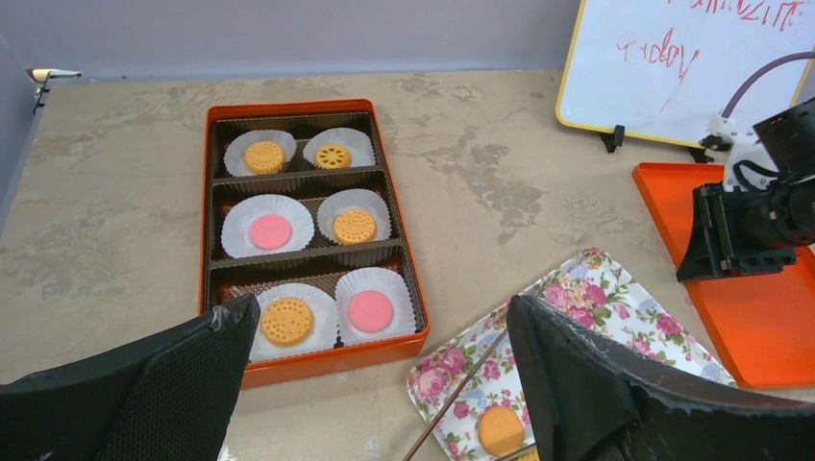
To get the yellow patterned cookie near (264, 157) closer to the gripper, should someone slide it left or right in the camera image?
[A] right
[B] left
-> A
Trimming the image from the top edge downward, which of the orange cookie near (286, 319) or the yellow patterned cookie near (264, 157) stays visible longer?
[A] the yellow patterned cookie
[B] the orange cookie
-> B
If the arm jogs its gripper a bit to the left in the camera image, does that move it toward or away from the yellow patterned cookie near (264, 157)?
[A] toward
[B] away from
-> A
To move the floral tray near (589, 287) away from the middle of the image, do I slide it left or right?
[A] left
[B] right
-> B
